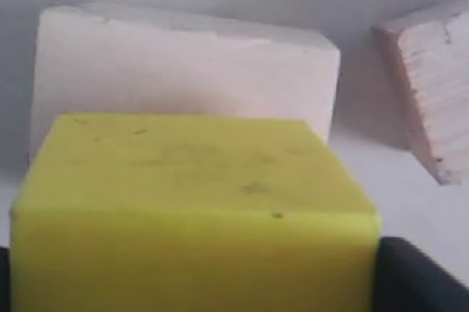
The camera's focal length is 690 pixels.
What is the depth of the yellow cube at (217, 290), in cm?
10.6
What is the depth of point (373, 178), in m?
0.262
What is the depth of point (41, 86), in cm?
18.8
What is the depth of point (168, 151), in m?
0.133
